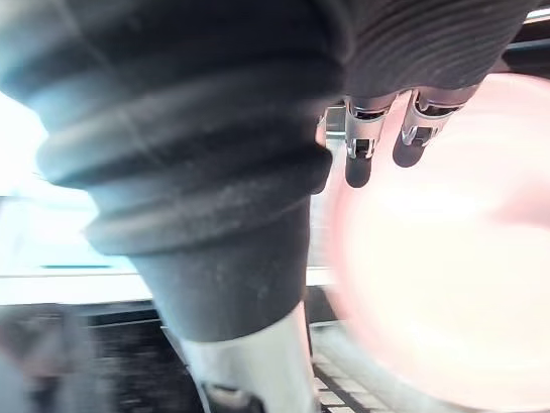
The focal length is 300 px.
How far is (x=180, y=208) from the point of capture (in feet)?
0.194

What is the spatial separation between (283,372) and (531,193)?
19.9 cm

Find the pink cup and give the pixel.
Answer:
[462,274]

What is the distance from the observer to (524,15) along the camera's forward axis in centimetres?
7.5

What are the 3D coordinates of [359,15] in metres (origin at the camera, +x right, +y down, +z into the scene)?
(0.015, -0.034, 0.057)

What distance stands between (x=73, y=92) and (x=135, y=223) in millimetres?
25

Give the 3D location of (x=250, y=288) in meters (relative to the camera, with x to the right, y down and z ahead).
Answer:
(-0.006, 0.019, 0.070)

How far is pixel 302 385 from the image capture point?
8.8cm

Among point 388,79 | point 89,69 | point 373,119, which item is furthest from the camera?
point 373,119

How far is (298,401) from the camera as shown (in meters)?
0.089

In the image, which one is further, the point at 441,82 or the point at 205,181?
the point at 441,82

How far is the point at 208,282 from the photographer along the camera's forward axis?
0.222ft

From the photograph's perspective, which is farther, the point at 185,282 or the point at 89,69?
the point at 185,282

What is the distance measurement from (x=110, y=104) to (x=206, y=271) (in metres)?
0.036

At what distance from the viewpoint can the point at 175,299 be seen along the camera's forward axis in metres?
0.071

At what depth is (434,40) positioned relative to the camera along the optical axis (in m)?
0.077

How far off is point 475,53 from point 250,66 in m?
0.071

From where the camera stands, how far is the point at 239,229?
0.200 ft
